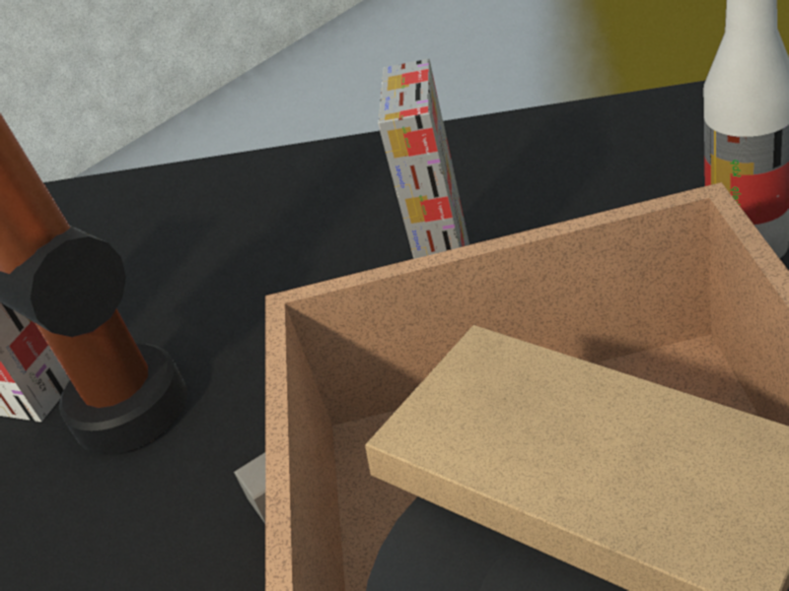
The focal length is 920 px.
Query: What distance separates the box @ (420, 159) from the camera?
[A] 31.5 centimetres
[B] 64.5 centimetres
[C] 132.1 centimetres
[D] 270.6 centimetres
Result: B
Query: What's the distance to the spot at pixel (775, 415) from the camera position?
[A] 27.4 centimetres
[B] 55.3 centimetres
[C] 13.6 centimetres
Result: B
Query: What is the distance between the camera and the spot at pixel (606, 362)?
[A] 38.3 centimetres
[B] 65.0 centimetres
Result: B
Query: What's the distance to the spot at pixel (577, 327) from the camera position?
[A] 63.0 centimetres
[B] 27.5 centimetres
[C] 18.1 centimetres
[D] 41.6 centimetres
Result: A
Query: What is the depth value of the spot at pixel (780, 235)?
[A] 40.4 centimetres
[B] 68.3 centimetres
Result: B
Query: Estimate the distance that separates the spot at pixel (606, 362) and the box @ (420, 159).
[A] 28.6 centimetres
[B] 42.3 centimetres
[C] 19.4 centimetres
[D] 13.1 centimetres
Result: C
